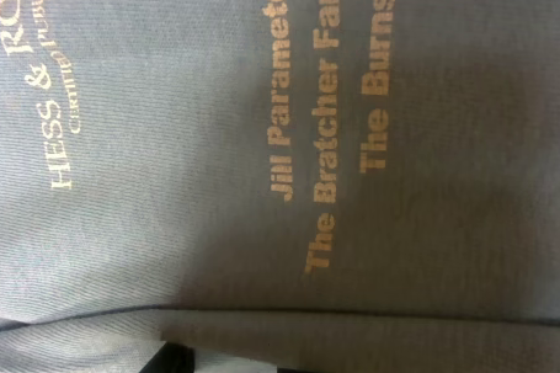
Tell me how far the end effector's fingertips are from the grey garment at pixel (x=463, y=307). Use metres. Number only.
0.051
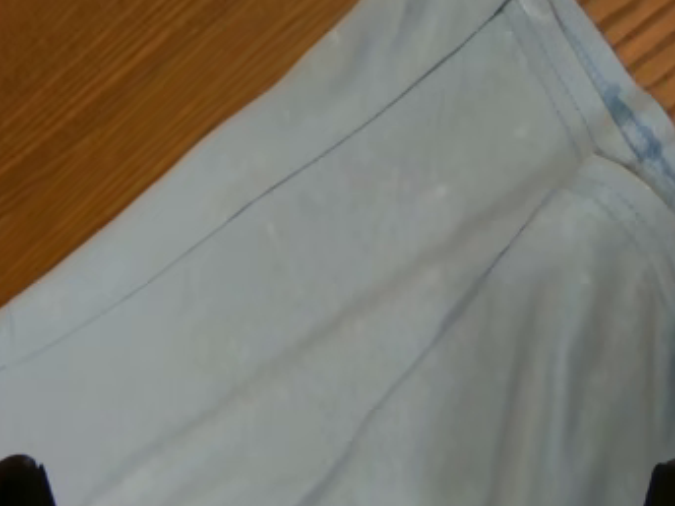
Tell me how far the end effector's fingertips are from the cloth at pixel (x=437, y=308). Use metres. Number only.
0.163
